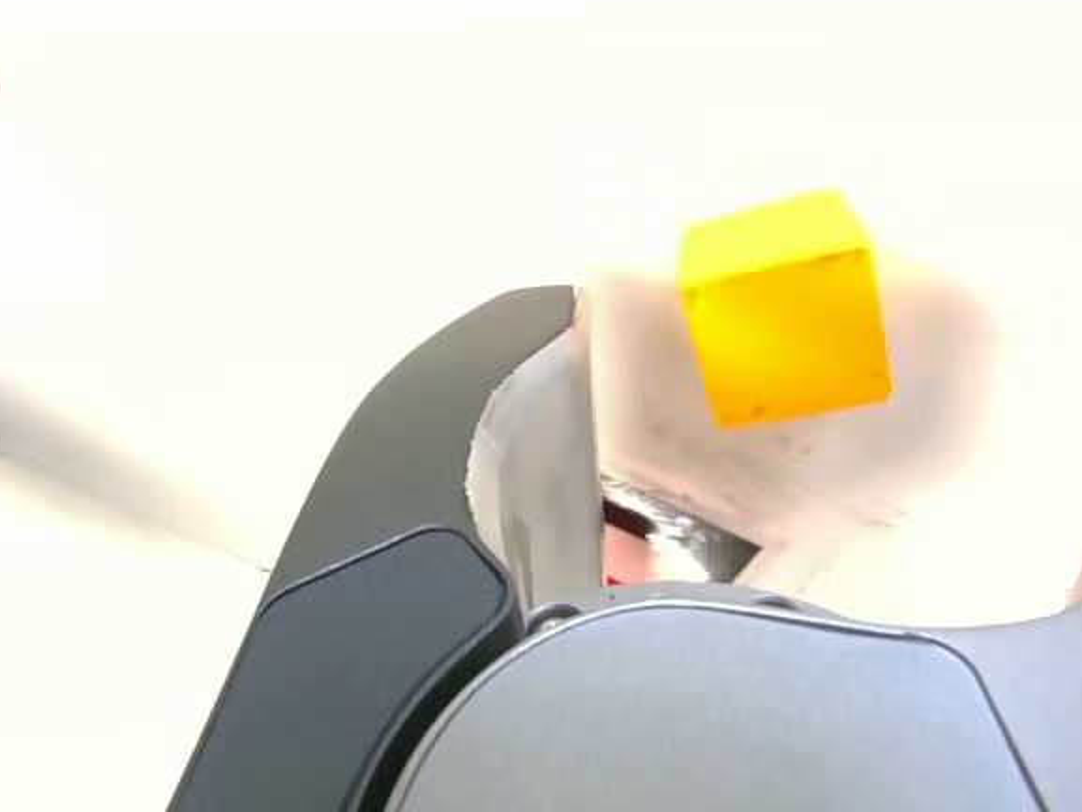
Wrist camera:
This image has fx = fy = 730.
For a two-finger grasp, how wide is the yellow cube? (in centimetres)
3.8 centimeters
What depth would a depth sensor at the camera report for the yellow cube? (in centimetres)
14.7 centimeters
